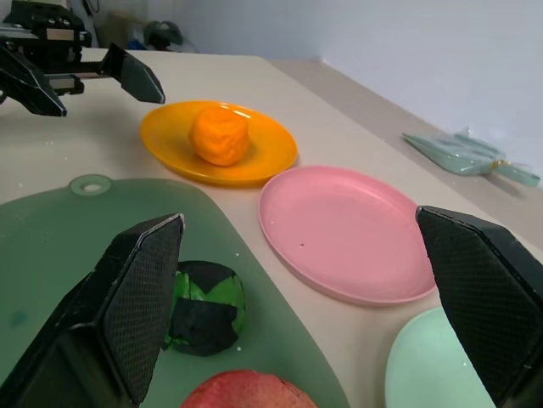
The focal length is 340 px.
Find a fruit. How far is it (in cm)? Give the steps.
Pixel: (219, 132)
Opposite edges: (194, 125), (247, 148)
Size in the image = √((247 − 194)² + (148 − 125)²) = 58 px
Physical size ≈ 6.9 cm
Distance = focal length × physical size / size in the image = 340 × 6.9 / 58 = 40.4 cm
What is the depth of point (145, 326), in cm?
7.1
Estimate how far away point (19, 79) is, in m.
0.220
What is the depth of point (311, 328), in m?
0.259
